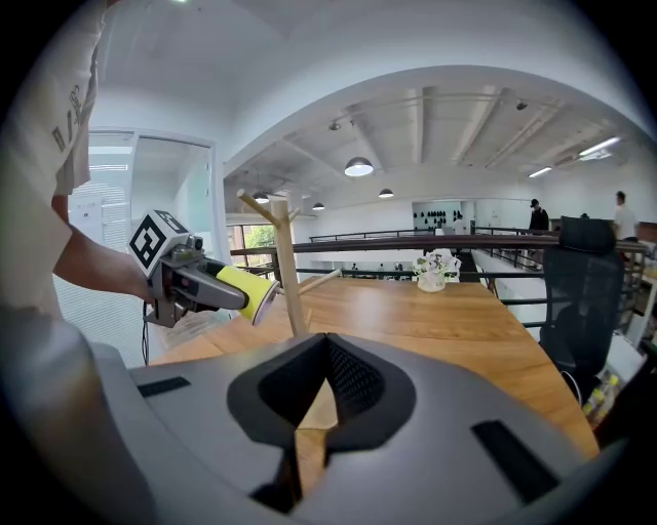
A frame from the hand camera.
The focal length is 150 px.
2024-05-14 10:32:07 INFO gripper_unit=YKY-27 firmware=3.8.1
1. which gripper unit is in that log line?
The gripper unit is YKY-27.
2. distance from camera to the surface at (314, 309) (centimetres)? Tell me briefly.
60.5 centimetres from the camera.
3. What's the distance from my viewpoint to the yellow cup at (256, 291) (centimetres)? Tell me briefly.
18.7 centimetres, roughly.
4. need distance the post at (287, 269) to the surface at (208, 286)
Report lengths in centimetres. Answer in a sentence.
That's roughly 10.1 centimetres.
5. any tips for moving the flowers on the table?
Hold the pot, not the blooms, and keep it upright
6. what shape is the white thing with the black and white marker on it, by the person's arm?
It's a cube.
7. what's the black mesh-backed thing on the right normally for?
Sitting at a desk
